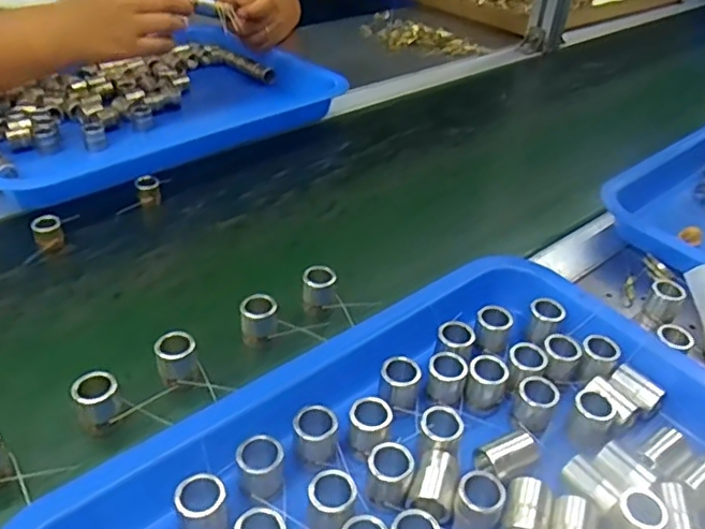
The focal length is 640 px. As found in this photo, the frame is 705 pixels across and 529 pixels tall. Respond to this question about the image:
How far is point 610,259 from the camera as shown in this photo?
1.739 feet

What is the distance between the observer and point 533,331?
0.43 m

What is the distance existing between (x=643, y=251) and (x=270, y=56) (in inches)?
19.61

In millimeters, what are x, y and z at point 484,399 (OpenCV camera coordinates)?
(80, 82, 388)

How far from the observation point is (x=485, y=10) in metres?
1.06

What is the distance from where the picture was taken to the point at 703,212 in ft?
1.94

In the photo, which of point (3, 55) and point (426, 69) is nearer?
point (3, 55)

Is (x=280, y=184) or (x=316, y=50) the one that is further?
(x=316, y=50)

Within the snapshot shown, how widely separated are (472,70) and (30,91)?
1.798 feet

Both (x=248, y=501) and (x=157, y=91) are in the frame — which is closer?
(x=248, y=501)

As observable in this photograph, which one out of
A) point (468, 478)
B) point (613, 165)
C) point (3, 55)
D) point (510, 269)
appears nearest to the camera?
point (468, 478)

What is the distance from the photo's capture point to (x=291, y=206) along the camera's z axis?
571mm

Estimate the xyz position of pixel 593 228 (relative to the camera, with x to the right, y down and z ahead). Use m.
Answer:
(0.217, -0.033, 0.568)

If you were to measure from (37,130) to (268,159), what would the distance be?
0.705ft

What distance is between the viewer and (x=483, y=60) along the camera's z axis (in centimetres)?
90.5

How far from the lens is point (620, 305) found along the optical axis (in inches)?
19.45

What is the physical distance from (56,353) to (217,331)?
10.2 cm

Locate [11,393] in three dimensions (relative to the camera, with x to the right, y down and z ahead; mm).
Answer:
(-205, 77, 394)

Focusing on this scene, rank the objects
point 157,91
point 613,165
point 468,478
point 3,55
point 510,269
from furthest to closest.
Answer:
point 613,165 > point 157,91 > point 3,55 > point 510,269 > point 468,478

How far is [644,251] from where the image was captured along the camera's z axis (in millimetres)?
533

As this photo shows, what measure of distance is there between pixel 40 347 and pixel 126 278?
8.1cm

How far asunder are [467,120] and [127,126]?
1.232ft

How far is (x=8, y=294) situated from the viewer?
1.528 ft
